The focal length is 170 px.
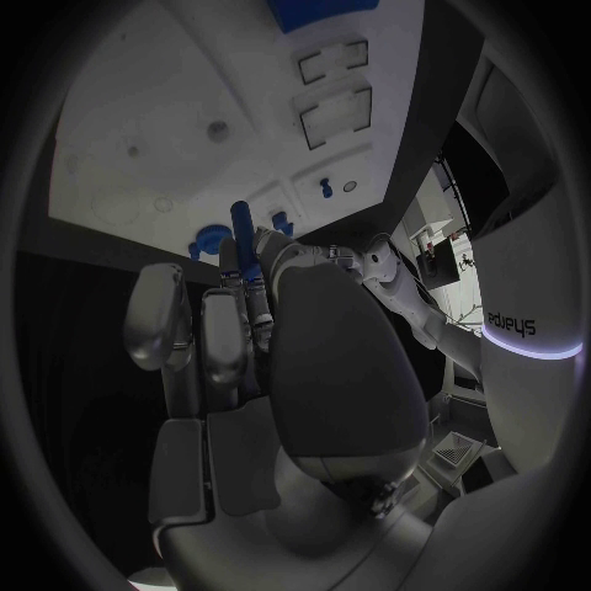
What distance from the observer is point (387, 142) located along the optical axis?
0.163m

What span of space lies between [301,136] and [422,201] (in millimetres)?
1718

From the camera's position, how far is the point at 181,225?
0.651 feet

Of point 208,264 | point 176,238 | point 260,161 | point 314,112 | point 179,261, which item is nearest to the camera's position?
point 314,112

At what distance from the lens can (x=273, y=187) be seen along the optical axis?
201 millimetres

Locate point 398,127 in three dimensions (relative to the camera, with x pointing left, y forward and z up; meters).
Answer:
(-0.133, 0.142, 0.165)

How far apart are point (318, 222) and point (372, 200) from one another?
0.385 feet

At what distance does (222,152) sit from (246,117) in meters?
0.036

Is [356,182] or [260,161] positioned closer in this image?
[260,161]

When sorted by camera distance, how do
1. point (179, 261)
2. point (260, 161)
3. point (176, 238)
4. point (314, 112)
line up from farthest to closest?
point (179, 261) → point (176, 238) → point (260, 161) → point (314, 112)

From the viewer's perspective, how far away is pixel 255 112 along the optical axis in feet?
0.358

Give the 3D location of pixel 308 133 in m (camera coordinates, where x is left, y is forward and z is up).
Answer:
(-0.015, 0.123, 0.115)

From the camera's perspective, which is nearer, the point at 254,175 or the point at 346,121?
the point at 346,121

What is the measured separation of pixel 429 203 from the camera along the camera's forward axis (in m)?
1.186

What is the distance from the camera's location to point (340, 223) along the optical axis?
0.354m

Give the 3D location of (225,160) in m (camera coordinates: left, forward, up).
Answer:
(0.064, 0.135, 0.103)

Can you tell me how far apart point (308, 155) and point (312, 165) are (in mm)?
15

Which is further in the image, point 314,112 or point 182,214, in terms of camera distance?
point 182,214

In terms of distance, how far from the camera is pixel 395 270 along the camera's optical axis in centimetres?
39.5

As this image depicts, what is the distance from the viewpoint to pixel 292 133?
0.139 metres

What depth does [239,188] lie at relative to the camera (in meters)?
0.182

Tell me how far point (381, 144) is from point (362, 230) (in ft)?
0.904

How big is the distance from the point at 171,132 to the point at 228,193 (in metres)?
0.098
